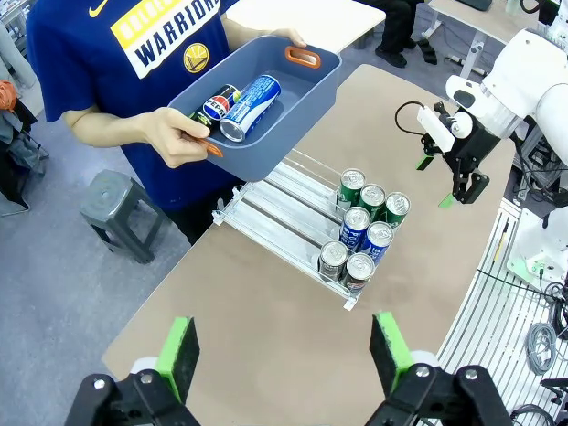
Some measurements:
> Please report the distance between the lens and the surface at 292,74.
62.3cm.
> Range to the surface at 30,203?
188.7cm.
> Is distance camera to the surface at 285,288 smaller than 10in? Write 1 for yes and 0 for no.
0
